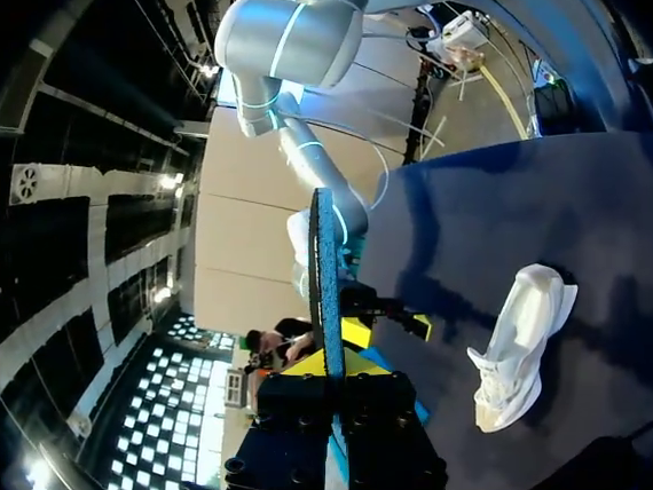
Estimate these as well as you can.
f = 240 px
<question>Say the depth of the spot at <346, 101>. (Unit: inches) Tell me briefly.</question>
<answer>Somewhere near 76.4 inches.</answer>
<question>the insole seen at <328, 278> further than 2 inches from cam
Reply YES or NO.</question>
<answer>YES</answer>
<question>ok so the spot at <448, 350> and the spot at <448, 72>, which one is further away from the camera in this shot
Answer in a sentence.</question>
<answer>The spot at <448, 72> lies farther out.</answer>
<question>What depth does the camera see the spot at <297, 301> at, in inches? Tell me briefly.</question>
<answer>Around 99.7 inches.</answer>
<question>What's the camera depth reading for the spot at <308, 364>, in inches? Tell me briefly.</question>
<answer>Estimated at 3.8 inches.</answer>
